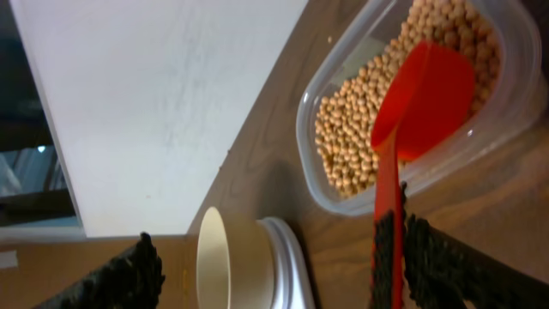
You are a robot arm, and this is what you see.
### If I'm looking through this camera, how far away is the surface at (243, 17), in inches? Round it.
16

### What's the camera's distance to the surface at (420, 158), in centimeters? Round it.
14

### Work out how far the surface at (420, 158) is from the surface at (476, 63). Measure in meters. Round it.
0.06

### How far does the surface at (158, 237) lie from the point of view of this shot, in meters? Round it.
1.08

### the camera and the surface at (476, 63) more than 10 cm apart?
Yep.

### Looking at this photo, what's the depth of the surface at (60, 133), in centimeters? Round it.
54

